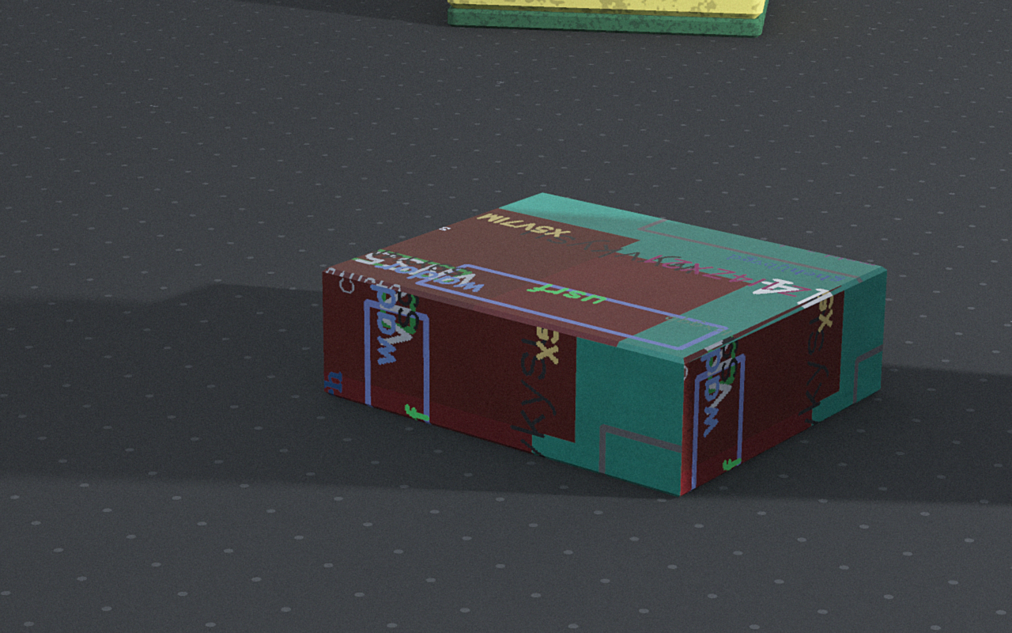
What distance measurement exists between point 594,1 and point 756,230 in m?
0.223

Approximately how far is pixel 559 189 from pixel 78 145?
13.3 centimetres

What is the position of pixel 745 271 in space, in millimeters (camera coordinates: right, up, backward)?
(46, 9, -486)

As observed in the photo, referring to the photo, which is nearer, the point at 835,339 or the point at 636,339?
the point at 636,339

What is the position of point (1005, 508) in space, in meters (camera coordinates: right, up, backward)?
(0.088, -0.034, -0.444)

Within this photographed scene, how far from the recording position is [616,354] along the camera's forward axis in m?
0.447

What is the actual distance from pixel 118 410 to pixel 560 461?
0.290 ft

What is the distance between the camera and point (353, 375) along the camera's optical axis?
0.489m

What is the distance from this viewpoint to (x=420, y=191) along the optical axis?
2.082 feet

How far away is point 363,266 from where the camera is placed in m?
0.488

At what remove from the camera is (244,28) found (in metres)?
0.817

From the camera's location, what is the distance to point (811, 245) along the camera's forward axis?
593 mm

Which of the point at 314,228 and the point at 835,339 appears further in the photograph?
the point at 314,228

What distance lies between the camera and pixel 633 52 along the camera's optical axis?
78.7cm

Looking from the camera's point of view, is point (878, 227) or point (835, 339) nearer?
point (835, 339)

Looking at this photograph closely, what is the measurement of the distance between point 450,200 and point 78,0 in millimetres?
276

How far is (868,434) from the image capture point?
478 mm

